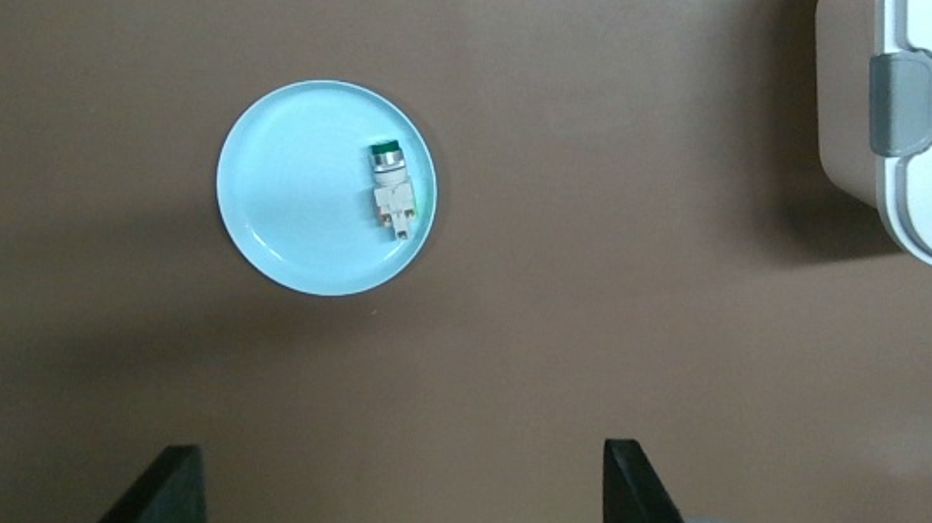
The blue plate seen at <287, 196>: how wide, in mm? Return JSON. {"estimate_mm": 187}
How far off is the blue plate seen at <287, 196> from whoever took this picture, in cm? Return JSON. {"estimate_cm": 58}
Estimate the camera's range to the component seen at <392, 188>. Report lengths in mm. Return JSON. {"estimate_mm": 547}
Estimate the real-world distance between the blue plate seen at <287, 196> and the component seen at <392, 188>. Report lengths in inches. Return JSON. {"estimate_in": 4}
